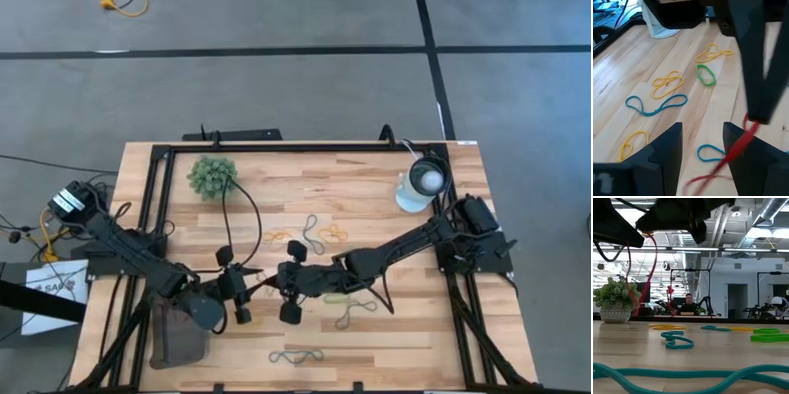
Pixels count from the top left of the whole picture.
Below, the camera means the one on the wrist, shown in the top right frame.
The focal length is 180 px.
In the comparison between point (668, 63) and point (726, 18), the closer to the camera is point (726, 18).
distance from point (748, 30) to point (668, 63) is roughly 36.9 centimetres
Point (748, 30) lies at roughly 8.3 centimetres from the camera.
Point (661, 75) sits 40.7 centimetres from the camera.
distance from point (776, 91) to point (661, 75) is roughly 35.2 centimetres
As far as I can tell, point (725, 37) is 48.8 centimetres from the camera.
From point (726, 18) to point (618, 94) it is 32.8 centimetres.
Between point (776, 91) and point (618, 94), the one more in the foreground is point (776, 91).
